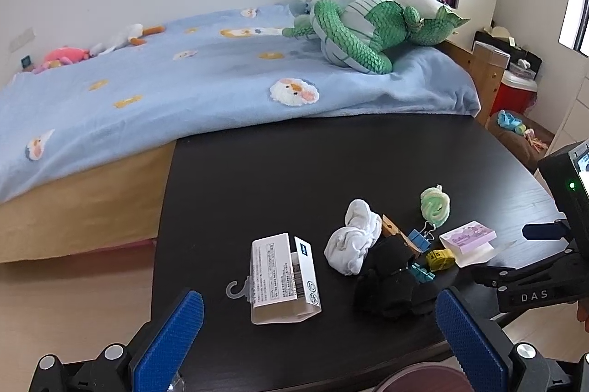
The small white cardboard box @ (284,292): how wide in meters?
0.052

Length of the small white cardboard box @ (284,292) (longest side) in meters?
0.075

How far off is the small white cardboard box @ (284,292) from whoever took this picture in meters?
0.204

